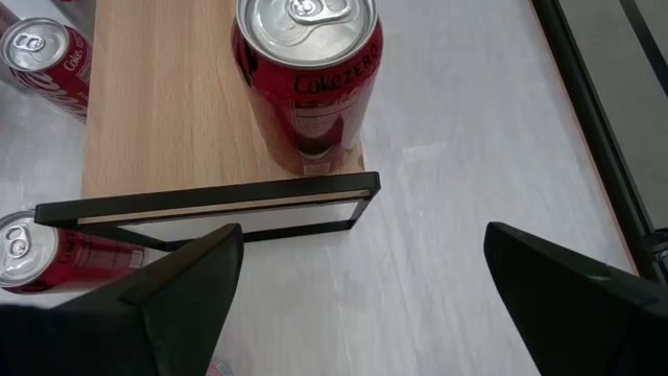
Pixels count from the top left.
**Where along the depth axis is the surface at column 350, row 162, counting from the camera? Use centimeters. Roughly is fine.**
23

